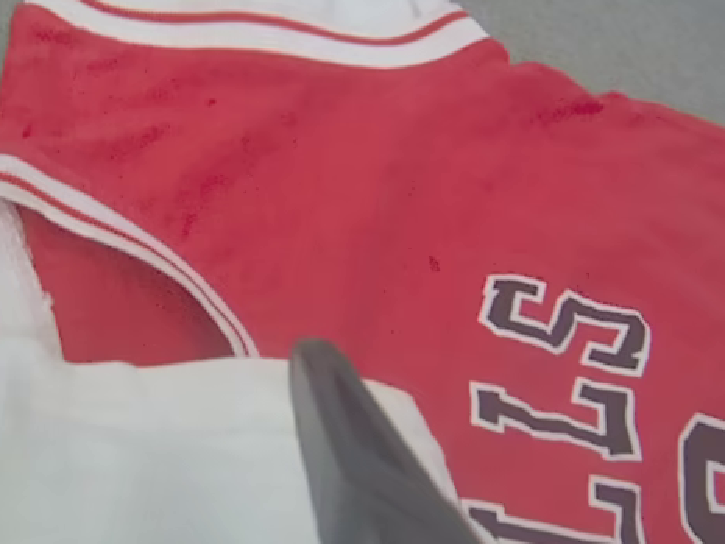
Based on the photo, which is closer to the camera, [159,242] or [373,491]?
[373,491]

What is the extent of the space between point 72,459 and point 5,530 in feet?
0.07

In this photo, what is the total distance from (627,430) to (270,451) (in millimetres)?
131

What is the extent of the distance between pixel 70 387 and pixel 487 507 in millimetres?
119

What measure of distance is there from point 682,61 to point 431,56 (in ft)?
0.58

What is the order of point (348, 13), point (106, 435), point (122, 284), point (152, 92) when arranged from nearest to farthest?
point (106, 435) < point (122, 284) < point (152, 92) < point (348, 13)

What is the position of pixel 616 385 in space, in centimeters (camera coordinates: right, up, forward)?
(7.8, -3.6, 26.6)

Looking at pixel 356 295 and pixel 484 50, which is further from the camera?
pixel 484 50

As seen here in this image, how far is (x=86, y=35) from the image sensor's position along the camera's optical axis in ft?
0.72

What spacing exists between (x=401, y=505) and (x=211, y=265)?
13.6 cm

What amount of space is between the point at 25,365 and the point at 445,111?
0.567 feet

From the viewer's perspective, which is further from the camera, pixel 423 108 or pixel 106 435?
pixel 423 108

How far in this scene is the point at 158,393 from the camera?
0.17 metres

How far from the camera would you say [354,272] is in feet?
0.74

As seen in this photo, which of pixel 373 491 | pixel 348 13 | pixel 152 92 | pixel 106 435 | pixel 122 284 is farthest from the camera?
pixel 348 13

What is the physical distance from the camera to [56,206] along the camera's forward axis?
7.22 inches

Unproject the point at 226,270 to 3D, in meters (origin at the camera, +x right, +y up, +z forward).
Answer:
(-0.037, 0.001, 0.207)

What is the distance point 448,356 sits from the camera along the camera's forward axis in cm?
23.4

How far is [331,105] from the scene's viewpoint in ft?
0.83

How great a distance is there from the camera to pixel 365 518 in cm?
7.9

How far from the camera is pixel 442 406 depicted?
0.23m

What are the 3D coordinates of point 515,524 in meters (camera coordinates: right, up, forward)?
(0.041, -0.069, 0.223)

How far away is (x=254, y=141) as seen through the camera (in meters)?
0.23
